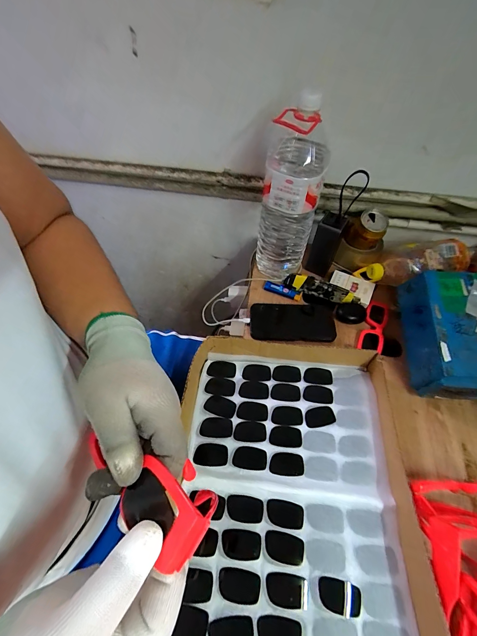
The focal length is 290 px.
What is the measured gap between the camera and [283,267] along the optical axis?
61.5 cm

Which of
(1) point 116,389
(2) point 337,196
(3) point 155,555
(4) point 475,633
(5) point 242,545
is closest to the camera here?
(3) point 155,555

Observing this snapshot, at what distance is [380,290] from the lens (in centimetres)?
63.5

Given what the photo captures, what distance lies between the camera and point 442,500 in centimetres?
41.3

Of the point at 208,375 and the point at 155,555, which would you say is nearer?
the point at 155,555

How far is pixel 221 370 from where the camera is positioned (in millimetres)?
502

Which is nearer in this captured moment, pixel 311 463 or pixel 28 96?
pixel 311 463

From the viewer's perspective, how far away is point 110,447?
20.7 centimetres

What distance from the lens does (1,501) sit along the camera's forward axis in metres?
0.21

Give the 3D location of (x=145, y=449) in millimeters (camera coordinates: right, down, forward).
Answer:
(-71, 100, 218)

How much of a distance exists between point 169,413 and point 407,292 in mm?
499

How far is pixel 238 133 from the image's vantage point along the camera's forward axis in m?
0.53

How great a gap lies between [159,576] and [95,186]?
2.437 ft

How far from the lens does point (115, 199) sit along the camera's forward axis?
706 millimetres

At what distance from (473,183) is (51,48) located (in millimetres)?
874

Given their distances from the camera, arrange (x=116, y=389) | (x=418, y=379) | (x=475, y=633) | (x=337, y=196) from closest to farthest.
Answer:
(x=116, y=389) → (x=475, y=633) → (x=418, y=379) → (x=337, y=196)

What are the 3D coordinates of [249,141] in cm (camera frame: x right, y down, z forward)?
(2.0, -32.5, 52.9)

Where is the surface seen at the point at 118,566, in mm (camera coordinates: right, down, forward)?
(-66, 136, 157)

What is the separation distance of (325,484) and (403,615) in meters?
0.15

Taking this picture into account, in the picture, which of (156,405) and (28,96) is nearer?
(156,405)

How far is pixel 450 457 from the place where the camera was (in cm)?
44.9

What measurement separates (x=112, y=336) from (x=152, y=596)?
0.588 feet

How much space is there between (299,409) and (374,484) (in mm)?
141
